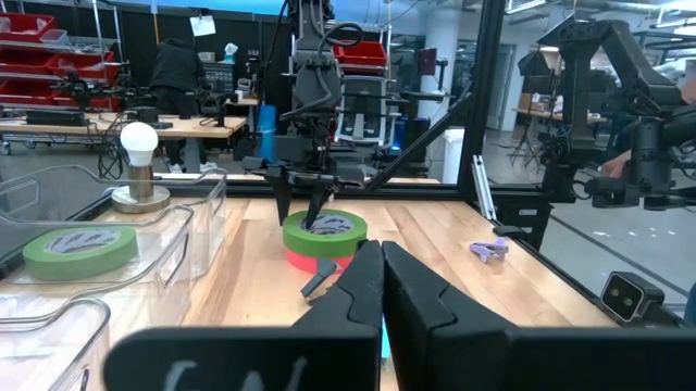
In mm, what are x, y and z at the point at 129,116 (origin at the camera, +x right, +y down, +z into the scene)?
(-1242, -460, 1961)

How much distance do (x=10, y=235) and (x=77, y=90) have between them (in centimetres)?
225.7

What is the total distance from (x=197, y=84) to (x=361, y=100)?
1.585 meters

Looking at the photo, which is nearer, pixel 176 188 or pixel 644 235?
pixel 176 188

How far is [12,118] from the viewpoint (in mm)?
1863

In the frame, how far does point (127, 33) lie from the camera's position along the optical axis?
3.504 meters

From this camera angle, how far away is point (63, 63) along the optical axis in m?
3.508

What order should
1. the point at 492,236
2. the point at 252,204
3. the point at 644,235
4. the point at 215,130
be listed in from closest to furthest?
the point at 492,236, the point at 252,204, the point at 215,130, the point at 644,235

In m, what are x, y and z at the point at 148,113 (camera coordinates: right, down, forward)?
(-1.143, -0.481, 1.971)

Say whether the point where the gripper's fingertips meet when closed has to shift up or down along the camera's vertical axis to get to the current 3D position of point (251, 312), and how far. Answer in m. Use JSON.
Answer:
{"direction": "down", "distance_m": 0.105}

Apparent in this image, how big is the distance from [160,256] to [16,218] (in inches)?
12.15

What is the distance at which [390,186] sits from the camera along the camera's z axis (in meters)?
0.808

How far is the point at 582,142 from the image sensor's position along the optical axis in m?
0.743

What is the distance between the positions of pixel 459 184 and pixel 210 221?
1.847 feet

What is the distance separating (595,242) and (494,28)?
239.5cm

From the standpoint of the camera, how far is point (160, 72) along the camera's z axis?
88.87 inches

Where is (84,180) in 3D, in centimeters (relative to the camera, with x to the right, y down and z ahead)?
(-44.3, -2.9, 57.8)

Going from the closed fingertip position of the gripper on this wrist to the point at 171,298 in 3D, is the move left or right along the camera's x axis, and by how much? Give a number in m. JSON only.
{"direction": "left", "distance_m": 0.182}

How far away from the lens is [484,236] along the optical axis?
62.7 centimetres

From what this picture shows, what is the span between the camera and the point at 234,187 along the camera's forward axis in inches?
29.09

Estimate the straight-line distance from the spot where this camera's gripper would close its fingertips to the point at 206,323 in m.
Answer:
0.319

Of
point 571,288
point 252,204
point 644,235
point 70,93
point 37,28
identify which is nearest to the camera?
point 571,288

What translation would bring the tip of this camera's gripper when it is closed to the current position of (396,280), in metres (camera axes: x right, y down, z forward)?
(0.000, 0.000, -0.028)

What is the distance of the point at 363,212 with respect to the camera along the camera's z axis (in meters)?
0.700

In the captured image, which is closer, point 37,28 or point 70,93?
point 70,93

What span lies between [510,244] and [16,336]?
646 millimetres

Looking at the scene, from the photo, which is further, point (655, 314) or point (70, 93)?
point (70, 93)
